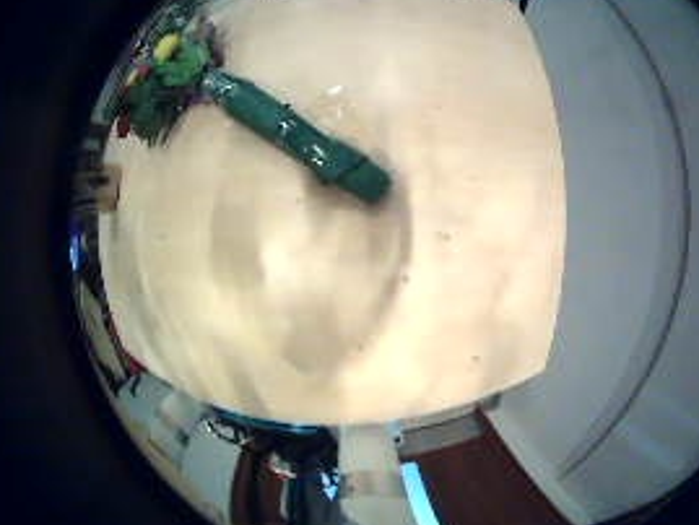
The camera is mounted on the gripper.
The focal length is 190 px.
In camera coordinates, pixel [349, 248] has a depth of 211 millimeters.
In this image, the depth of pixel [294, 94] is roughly 184 millimeters.
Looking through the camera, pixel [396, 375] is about 241 millimeters away.
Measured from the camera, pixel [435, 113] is 167 millimeters away.
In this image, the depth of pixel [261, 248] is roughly 223 millimeters.
